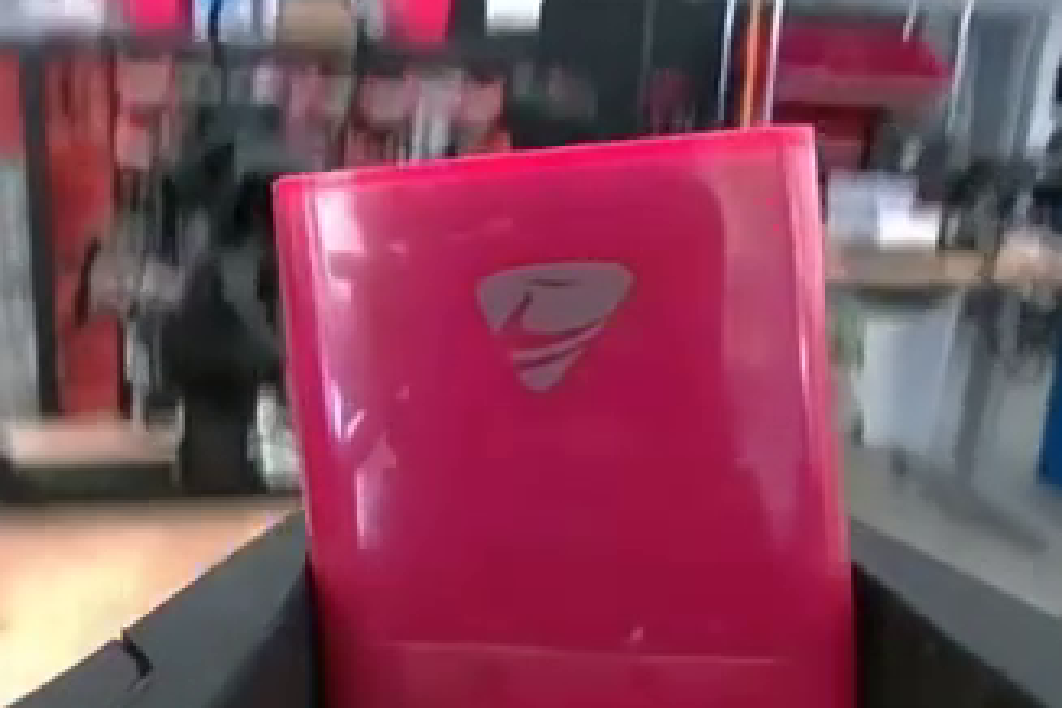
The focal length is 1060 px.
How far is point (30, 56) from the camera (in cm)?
228.4
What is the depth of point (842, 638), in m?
0.088
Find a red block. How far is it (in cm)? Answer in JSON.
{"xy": [566, 472], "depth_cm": 8.4}
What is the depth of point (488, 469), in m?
0.084
